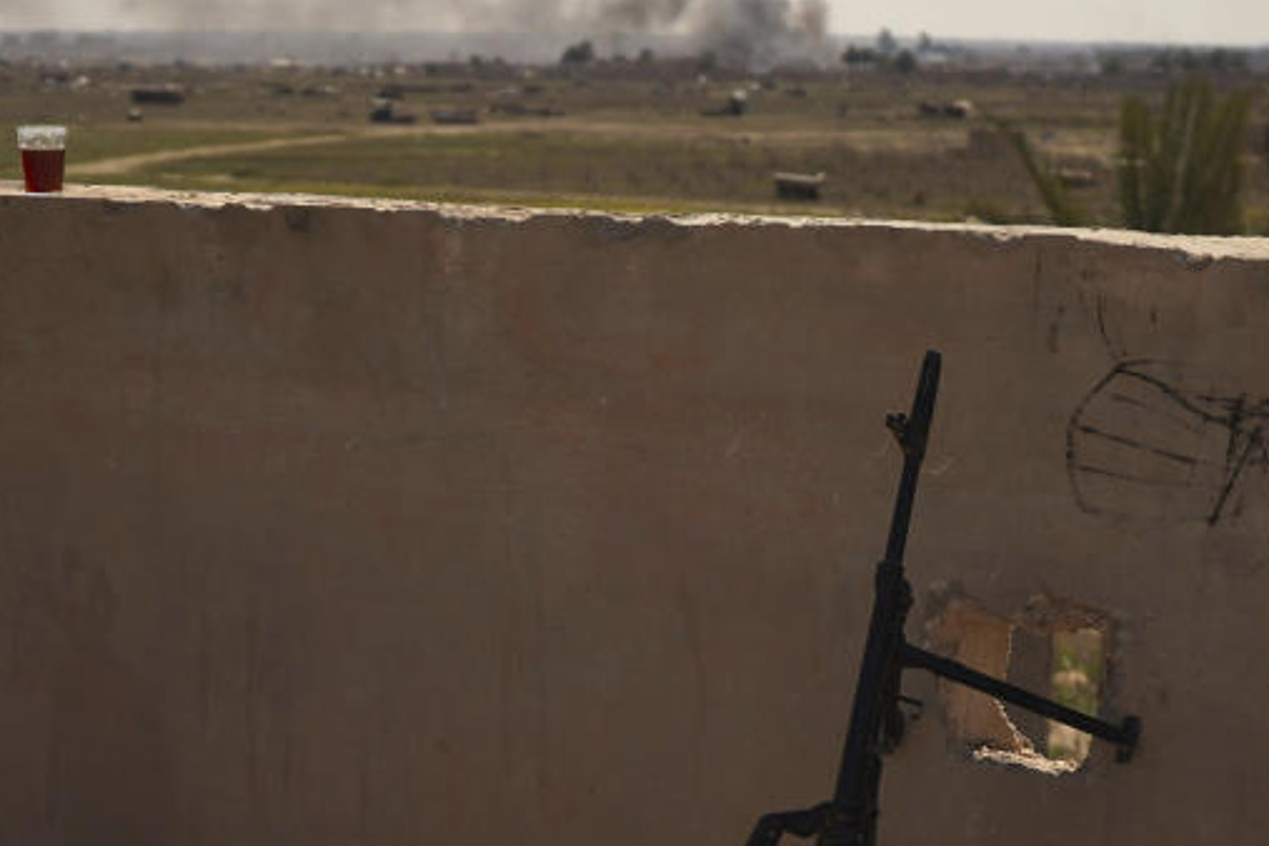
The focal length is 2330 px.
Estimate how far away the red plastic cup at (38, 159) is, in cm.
530.5
